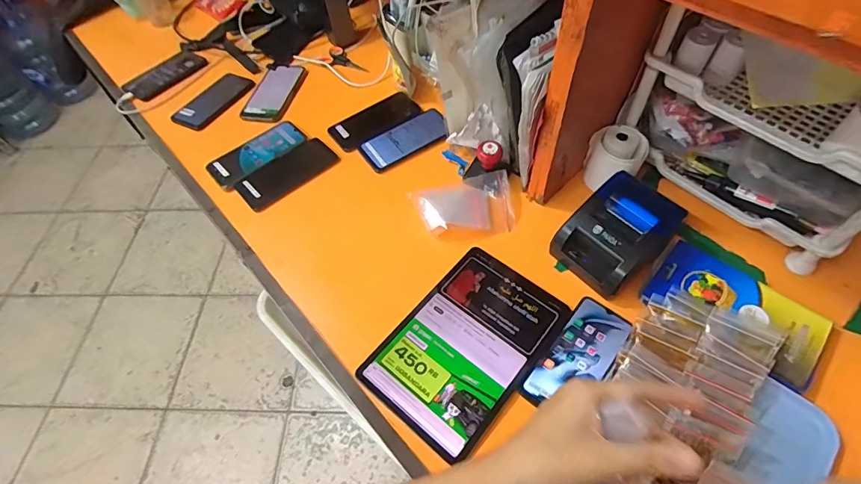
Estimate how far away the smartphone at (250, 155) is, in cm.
74.4
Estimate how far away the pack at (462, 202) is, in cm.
65.0
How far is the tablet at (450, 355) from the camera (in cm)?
54.6
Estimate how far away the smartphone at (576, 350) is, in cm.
53.1
